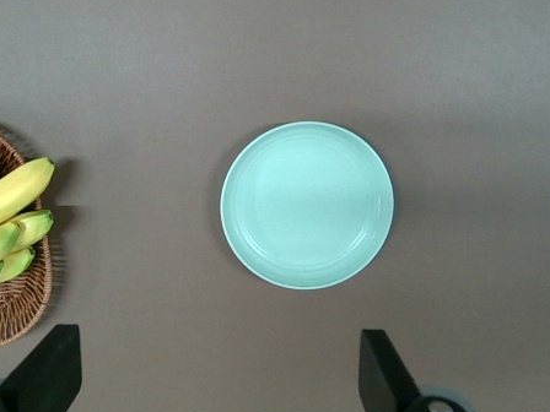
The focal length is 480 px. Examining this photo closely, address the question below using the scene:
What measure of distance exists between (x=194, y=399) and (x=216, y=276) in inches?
6.79

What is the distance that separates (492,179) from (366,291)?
204 millimetres

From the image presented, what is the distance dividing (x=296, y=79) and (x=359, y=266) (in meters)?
0.231

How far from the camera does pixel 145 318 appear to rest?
23.55 inches

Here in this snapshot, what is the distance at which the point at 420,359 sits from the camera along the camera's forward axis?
0.632 m

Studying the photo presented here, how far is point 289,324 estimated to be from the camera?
61.1cm

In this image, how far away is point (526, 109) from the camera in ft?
1.857

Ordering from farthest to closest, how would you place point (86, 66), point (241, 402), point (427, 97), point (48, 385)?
point (241, 402)
point (427, 97)
point (86, 66)
point (48, 385)

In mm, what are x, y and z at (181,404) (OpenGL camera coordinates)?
(-123, -258, -630)

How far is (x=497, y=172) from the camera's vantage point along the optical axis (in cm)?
58.1

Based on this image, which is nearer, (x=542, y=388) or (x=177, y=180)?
(x=177, y=180)

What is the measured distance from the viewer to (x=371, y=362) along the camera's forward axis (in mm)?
139

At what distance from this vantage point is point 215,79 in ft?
1.753

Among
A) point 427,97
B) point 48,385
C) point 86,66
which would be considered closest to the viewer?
point 48,385

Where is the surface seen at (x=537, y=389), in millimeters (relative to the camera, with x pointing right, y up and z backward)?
(342, -239, -651)

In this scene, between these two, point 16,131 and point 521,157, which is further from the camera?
point 521,157

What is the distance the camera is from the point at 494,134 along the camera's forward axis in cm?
57.0

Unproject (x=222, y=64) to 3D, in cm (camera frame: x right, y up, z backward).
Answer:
(-6.0, 16.2, -53.1)

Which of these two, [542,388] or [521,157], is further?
[542,388]

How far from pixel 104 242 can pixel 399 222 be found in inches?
14.11

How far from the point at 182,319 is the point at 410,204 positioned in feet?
1.036

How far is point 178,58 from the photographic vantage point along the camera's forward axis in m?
0.526

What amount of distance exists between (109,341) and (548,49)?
63.4 cm
